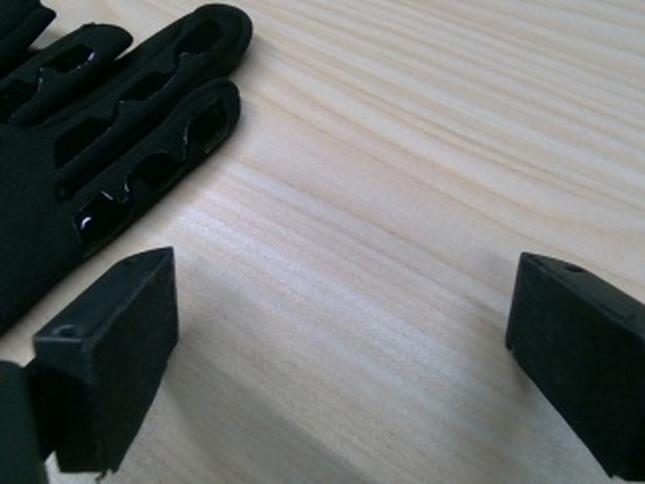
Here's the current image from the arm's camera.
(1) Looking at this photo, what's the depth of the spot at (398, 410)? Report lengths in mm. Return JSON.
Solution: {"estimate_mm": 96}
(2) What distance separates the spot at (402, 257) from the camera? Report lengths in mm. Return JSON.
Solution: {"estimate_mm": 114}
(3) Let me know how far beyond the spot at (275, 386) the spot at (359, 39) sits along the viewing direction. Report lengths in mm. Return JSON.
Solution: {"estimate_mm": 59}
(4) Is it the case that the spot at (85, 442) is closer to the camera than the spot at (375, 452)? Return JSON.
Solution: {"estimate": true}
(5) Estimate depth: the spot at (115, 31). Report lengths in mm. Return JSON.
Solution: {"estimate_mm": 134}
